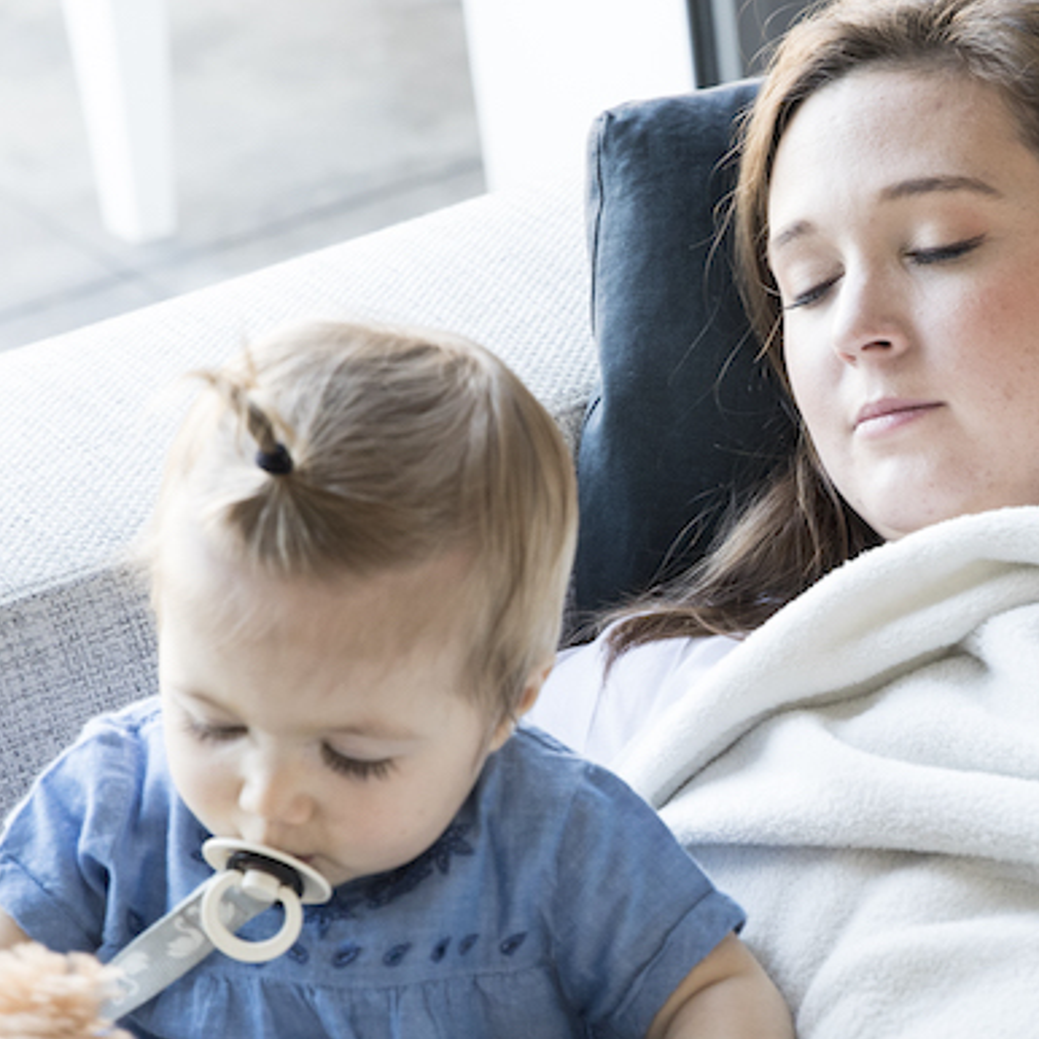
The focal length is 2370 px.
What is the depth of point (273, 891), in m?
0.961
